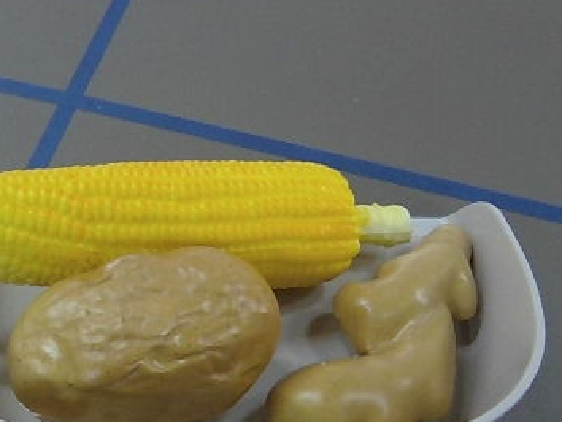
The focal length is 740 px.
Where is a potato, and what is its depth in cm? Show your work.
Location: (146, 343)
Edge pixels: (8, 366), (280, 321)
Apparent size = √((280 - 8)² + (366 - 321)²) = 276 px
Real size ≈ 8.4 cm
Distance = focal length · real size / apparent size = 740 · 8.4 / 276 = 22.5 cm
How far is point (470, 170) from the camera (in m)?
0.357
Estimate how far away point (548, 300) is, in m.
0.321
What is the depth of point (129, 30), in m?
0.403
